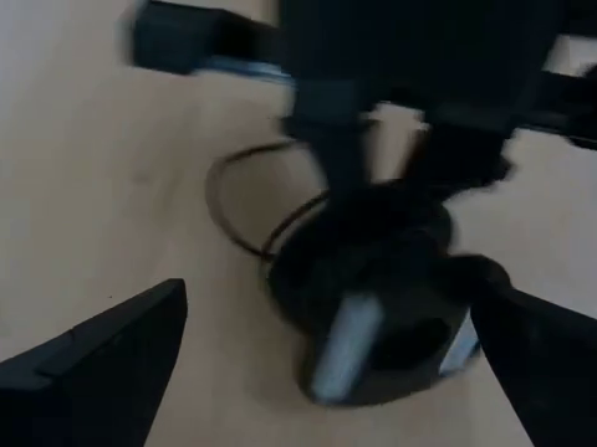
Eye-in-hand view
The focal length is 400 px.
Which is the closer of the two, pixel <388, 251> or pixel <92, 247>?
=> pixel <388, 251>
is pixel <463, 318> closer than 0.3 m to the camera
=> yes
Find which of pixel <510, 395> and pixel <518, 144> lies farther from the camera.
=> pixel <518, 144>
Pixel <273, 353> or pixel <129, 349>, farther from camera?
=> pixel <273, 353>
